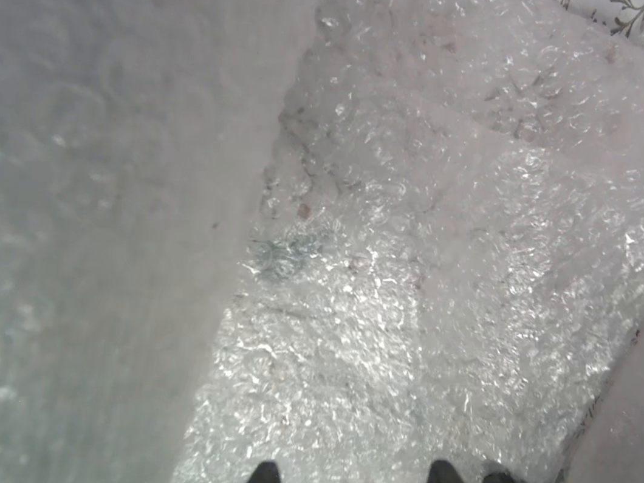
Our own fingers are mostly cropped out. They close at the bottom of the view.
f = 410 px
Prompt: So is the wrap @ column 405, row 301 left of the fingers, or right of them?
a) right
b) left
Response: a

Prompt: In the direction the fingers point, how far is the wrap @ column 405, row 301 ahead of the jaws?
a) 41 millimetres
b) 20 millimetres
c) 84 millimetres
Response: c

